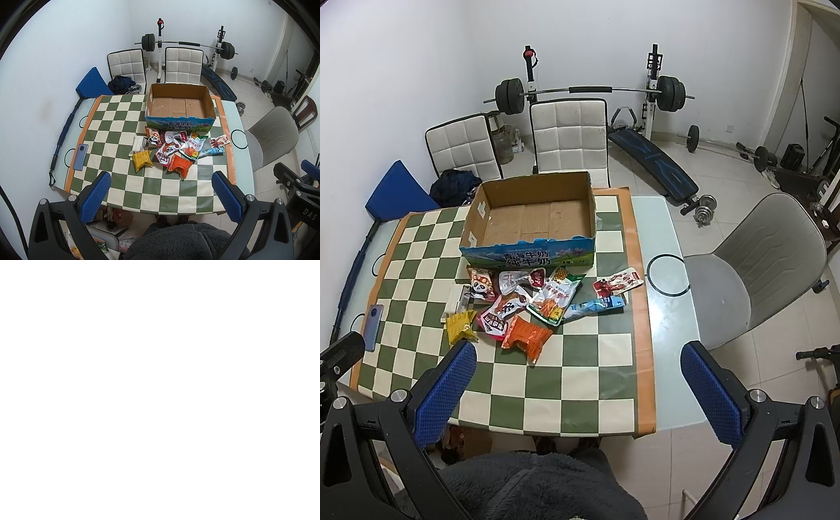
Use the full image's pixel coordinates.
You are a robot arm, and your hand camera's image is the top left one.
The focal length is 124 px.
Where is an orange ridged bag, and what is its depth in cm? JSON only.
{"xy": [180, 165], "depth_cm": 53.3}
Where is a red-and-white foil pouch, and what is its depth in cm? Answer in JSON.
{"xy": [167, 152], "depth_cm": 59.7}
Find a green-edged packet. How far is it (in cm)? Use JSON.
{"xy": [193, 145], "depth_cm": 61.1}
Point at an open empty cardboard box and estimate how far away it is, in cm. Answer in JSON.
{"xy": [180, 105], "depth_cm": 75.2}
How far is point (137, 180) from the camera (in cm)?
54.1
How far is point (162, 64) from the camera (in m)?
2.150
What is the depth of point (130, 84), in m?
1.303
